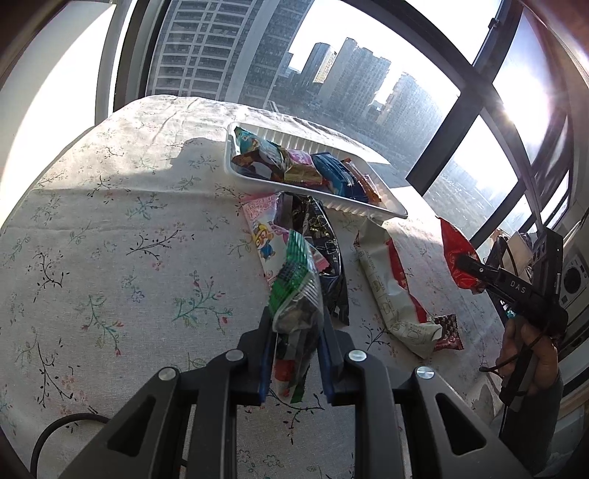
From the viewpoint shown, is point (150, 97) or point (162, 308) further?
point (150, 97)

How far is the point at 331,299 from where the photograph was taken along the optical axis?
15.9 centimetres

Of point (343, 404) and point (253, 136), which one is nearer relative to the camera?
point (343, 404)

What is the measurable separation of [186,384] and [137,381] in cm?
6.7

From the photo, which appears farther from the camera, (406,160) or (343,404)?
(406,160)

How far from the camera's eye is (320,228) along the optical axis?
198mm

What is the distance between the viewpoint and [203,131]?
0.327m

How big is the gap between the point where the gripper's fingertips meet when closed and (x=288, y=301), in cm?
4.6

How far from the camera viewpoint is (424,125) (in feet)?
2.256

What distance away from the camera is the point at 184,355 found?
118 millimetres

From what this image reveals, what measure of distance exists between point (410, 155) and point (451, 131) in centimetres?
22.1

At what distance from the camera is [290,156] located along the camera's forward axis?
28.5cm

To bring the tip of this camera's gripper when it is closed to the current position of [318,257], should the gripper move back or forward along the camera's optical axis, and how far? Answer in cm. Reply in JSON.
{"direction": "forward", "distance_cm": 4.4}

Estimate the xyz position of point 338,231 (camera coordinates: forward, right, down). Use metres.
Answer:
(0.267, 0.053, -0.029)

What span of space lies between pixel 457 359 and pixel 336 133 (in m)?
0.650

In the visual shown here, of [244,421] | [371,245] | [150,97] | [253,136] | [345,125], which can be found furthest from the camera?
[345,125]

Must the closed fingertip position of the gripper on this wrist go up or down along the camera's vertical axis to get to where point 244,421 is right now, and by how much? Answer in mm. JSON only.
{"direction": "down", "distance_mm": 63}

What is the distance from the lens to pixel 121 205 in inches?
6.65

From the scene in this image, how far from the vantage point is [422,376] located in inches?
2.48

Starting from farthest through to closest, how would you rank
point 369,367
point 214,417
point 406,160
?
point 406,160 > point 369,367 > point 214,417

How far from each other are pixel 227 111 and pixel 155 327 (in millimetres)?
512

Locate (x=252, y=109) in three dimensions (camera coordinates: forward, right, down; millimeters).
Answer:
(515, -115, -397)

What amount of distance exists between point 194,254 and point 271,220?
70 millimetres

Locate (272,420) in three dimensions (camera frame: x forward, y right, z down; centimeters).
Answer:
(11.2, -1.4, 10.0)

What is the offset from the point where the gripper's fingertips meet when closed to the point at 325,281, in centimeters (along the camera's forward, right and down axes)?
(3.1, 2.2, -1.7)

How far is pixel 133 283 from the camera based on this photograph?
0.132m

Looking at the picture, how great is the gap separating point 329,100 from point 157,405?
2.565 ft
